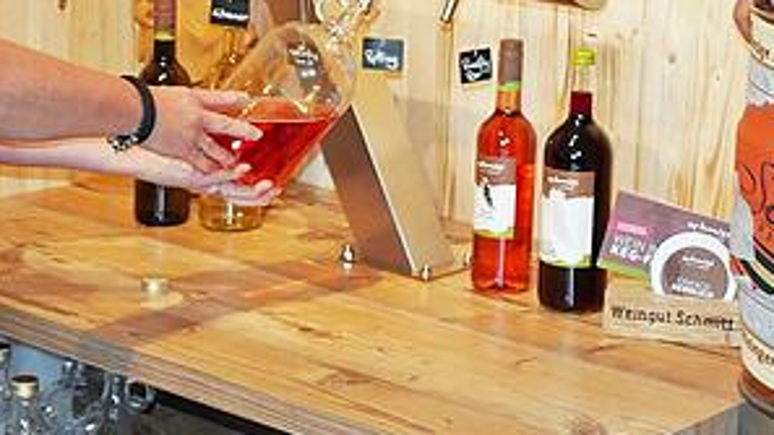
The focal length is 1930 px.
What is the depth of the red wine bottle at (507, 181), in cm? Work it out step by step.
Endpoints: (511, 38), (500, 294)
Actual span ~ 31.4 cm
Span in pixels = sqrt((511 - 500)**2 + (294 - 38)**2) = 256 px
Depth = focal length * actual span / span in pixels = 1930 * 31.4 / 256 = 236.7 cm
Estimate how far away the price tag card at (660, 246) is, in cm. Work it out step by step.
Endpoints: (602, 246), (735, 282)
Actual span ~ 16.3 cm
Span in pixels = sqrt((735 - 602)**2 + (282 - 246)**2) = 138 px
Depth = focal length * actual span / span in pixels = 1930 * 16.3 / 138 = 228.0 cm
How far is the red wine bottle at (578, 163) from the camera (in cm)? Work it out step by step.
Endpoints: (587, 43), (567, 313)
Actual span ~ 32.4 cm
Span in pixels = sqrt((587 - 567)**2 + (313 - 43)**2) = 271 px
Depth = focal length * actual span / span in pixels = 1930 * 32.4 / 271 = 230.7 cm
